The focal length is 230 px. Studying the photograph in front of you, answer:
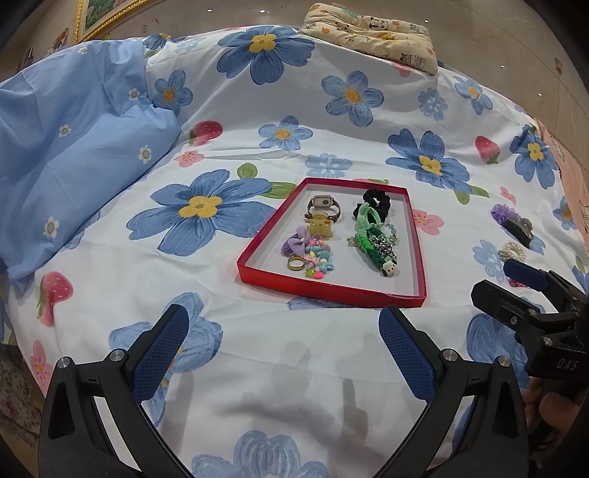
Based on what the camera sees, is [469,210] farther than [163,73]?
No

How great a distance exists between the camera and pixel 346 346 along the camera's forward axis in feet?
0.491

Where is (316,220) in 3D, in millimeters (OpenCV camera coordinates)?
(48, -32, 330)

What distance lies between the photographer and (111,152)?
15.91 inches

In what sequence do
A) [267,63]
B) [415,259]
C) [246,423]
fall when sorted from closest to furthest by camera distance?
[246,423] → [415,259] → [267,63]

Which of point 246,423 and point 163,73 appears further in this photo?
point 163,73

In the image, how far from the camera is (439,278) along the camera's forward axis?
23.9 cm

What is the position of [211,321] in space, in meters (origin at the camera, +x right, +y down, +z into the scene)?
(-0.056, 0.062, 0.161)

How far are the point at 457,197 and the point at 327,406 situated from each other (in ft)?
1.672

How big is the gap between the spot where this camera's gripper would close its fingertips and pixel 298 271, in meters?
0.145

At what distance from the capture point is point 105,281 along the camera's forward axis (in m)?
0.241

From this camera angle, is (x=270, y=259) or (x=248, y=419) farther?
(x=270, y=259)

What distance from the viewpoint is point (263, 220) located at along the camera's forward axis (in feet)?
1.203

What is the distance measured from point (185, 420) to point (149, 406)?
3.3cm

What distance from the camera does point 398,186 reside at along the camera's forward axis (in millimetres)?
433

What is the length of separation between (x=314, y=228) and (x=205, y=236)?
160 mm

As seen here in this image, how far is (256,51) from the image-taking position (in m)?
0.463

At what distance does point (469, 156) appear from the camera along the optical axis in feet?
1.673

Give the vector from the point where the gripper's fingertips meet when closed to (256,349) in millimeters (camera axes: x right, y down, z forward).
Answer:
(-19, 41, 15)

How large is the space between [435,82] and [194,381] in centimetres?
86.8

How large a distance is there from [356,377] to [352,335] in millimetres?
35

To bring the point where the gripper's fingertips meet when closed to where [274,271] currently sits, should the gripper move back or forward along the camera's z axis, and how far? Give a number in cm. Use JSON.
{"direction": "forward", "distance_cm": 14.7}

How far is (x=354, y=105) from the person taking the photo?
20.48 inches

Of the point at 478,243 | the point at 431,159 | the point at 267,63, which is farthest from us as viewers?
the point at 431,159

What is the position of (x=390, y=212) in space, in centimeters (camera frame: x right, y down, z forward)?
(19.0, -5.2, 37.2)

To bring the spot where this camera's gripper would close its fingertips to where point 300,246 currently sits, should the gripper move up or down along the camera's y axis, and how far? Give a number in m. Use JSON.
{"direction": "up", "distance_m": 0.029}

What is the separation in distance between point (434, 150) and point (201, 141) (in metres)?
0.705
